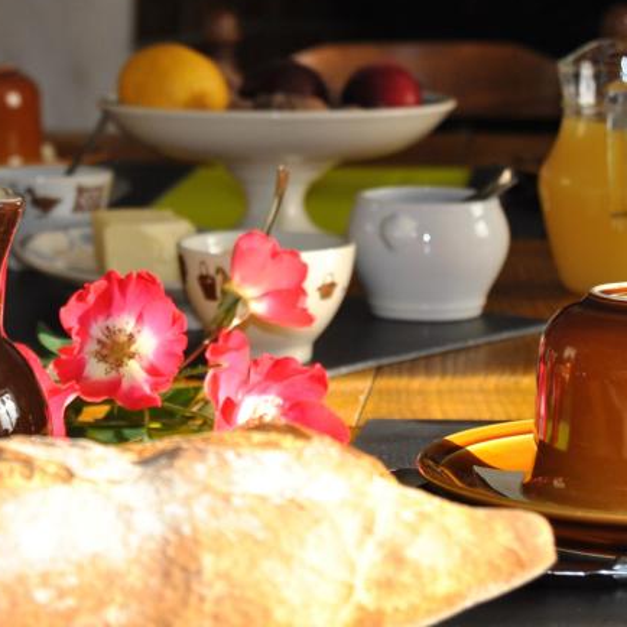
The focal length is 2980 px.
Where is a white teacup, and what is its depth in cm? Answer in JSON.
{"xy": [317, 283], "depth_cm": 182.0}
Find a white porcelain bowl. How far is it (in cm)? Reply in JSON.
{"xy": [279, 143], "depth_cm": 216.3}
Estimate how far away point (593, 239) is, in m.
2.028
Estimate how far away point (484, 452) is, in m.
1.518
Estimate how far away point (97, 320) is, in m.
1.491
